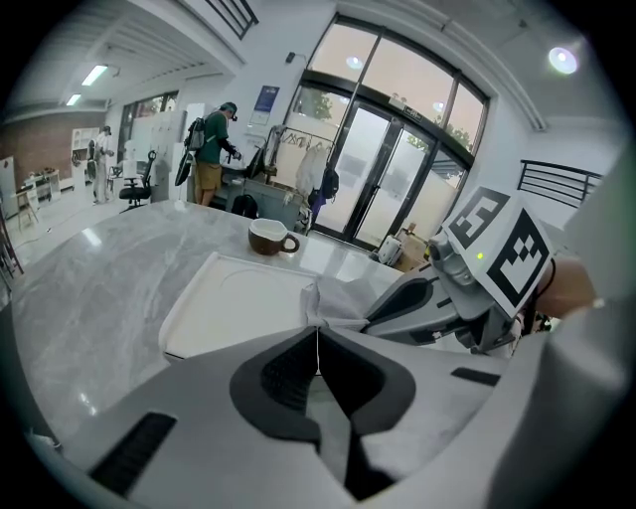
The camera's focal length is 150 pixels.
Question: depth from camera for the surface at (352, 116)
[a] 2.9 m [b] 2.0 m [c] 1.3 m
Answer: [b]

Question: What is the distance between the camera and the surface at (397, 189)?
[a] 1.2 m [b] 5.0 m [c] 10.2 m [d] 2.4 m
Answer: [d]

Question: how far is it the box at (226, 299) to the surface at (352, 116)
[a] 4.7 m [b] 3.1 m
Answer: [b]

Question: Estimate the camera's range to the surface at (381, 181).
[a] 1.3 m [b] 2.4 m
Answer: [b]

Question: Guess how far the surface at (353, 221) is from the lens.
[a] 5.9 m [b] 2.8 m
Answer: [b]

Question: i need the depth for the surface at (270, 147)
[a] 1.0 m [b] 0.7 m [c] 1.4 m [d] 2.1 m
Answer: [d]

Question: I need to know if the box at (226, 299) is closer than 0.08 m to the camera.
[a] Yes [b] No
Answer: [b]

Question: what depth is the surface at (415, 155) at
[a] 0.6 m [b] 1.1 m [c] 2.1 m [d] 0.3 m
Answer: [c]

